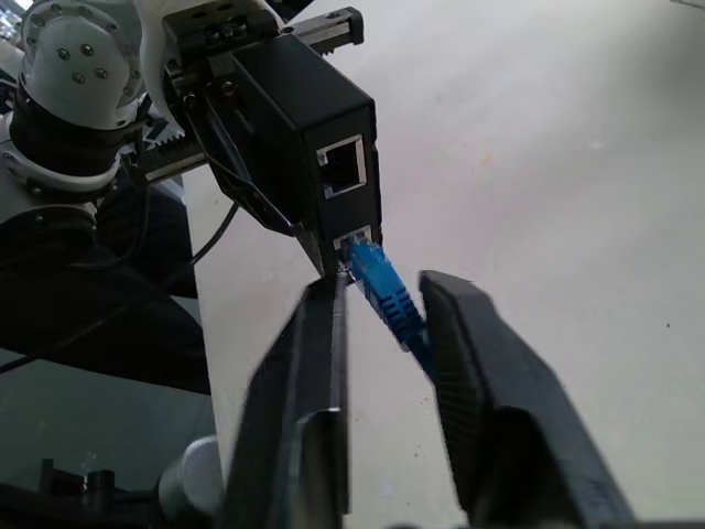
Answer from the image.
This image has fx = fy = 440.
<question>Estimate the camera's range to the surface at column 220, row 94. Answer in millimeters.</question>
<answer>About 140 millimeters.</answer>
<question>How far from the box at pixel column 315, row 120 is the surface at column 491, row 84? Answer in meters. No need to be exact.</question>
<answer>About 0.27 meters.</answer>
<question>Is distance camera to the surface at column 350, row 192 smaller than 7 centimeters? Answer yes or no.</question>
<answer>No.</answer>
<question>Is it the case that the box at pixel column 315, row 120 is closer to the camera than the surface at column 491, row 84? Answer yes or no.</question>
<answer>Yes.</answer>
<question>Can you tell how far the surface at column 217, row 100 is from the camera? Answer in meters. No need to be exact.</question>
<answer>About 0.14 meters.</answer>
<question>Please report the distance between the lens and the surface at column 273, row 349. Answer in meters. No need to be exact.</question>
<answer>About 0.07 meters.</answer>
